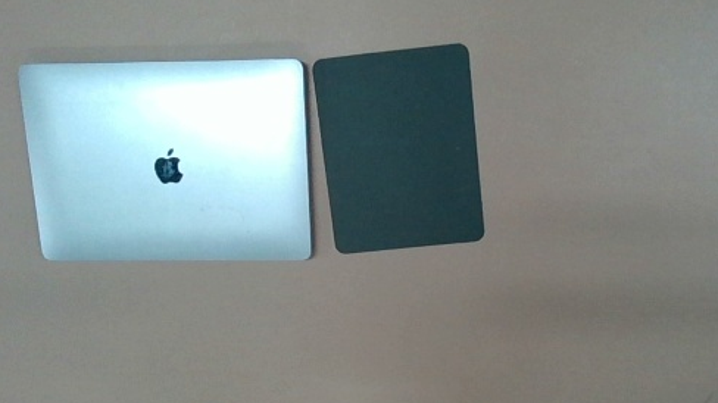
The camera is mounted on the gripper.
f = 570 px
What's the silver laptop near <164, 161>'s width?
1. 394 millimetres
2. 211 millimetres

2

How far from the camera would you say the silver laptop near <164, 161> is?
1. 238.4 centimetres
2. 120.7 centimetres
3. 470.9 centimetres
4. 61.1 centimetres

4

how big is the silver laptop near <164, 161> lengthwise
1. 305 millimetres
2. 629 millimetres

1

